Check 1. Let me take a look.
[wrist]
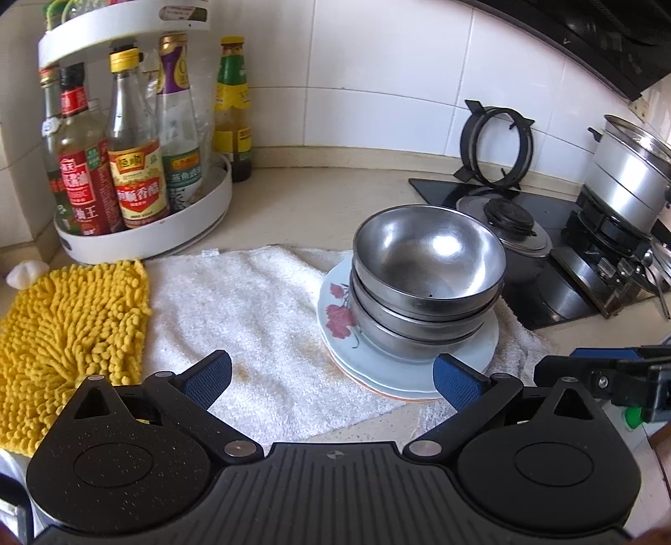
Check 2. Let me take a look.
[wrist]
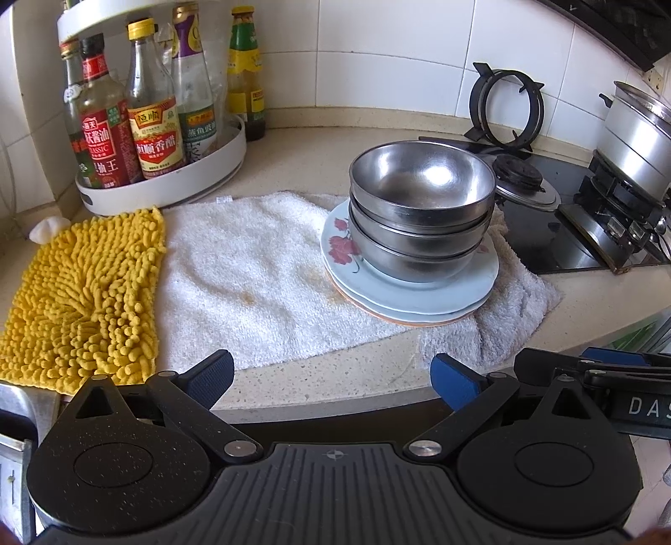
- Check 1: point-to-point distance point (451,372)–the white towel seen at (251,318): 22.5 cm
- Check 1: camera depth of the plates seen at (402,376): 23.6 cm
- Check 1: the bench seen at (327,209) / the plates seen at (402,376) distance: 32.1 cm
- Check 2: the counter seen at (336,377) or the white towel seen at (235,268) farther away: The white towel
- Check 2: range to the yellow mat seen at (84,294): 25.9 cm
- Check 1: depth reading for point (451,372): 12.0 cm
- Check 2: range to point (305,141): 54.2 cm
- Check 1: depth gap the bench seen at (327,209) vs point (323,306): 20.1 cm
